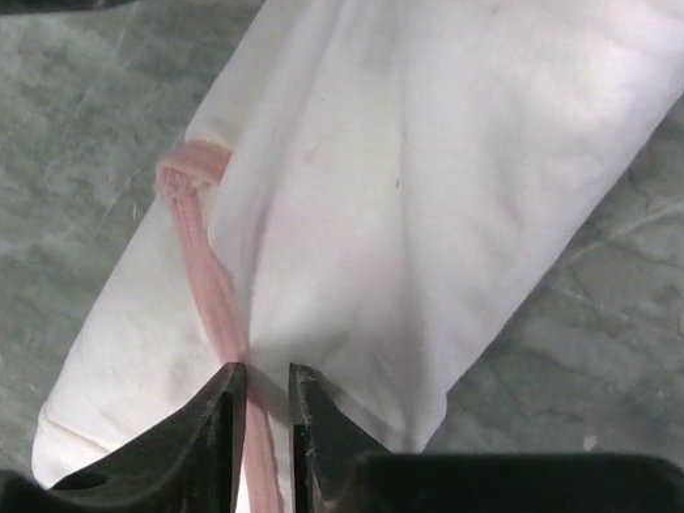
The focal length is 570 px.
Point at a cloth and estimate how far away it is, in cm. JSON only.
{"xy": [420, 127], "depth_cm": 11.2}
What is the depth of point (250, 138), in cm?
13.3
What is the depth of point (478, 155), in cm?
10.8
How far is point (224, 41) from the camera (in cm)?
13.5
